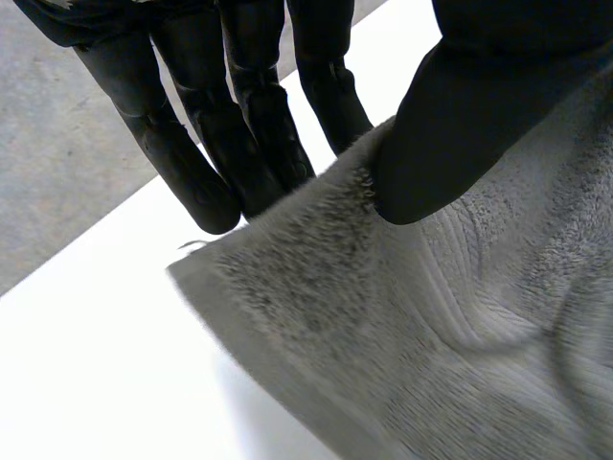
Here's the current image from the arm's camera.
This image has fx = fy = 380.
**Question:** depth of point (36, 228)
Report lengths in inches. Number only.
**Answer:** 22.4

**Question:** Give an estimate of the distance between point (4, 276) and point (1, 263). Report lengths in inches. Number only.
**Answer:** 1.0

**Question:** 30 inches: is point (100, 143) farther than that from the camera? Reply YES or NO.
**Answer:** NO

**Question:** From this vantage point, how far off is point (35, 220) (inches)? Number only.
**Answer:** 22.2

